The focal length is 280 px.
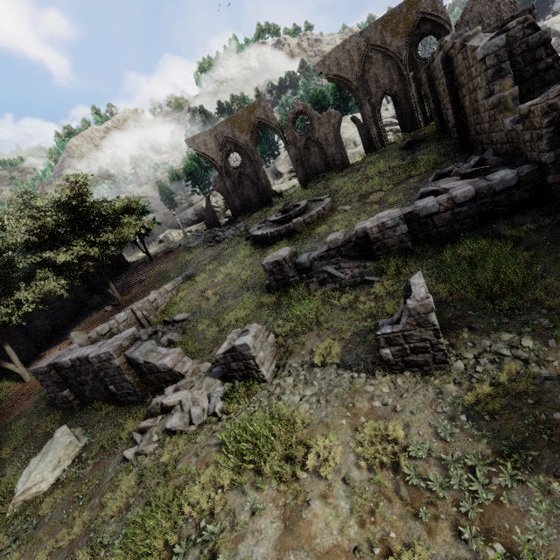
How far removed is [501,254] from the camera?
750 centimetres

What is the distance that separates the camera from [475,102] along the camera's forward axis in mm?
13039

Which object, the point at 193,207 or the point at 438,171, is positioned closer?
the point at 438,171

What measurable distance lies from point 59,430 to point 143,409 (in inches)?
143

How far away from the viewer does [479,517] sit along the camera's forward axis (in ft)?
13.8

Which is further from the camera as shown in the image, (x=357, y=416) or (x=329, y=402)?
(x=329, y=402)

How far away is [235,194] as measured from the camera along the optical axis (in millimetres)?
31922

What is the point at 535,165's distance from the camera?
8.59 metres

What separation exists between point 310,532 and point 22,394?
19999 mm

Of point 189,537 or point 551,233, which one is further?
point 551,233

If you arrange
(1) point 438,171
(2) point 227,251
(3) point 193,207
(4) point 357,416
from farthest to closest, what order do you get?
(3) point 193,207 > (2) point 227,251 > (1) point 438,171 > (4) point 357,416

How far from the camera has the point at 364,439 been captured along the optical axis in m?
5.56

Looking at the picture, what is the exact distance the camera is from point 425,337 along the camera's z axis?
6055 millimetres

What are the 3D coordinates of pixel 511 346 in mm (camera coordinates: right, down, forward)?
(4953, 1414, 5992)

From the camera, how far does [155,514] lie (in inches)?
197

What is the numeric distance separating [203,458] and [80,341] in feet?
36.0

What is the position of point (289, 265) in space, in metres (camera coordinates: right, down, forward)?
(0.39, -0.61, 11.91)

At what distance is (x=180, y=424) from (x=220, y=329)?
16.7 feet

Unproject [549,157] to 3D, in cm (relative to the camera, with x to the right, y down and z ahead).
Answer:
(770, -349, 802)

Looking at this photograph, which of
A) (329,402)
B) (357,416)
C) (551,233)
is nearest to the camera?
(357,416)

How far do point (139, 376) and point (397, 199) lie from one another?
14520 mm

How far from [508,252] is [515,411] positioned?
15.2 feet

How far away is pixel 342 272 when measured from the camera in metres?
11.0
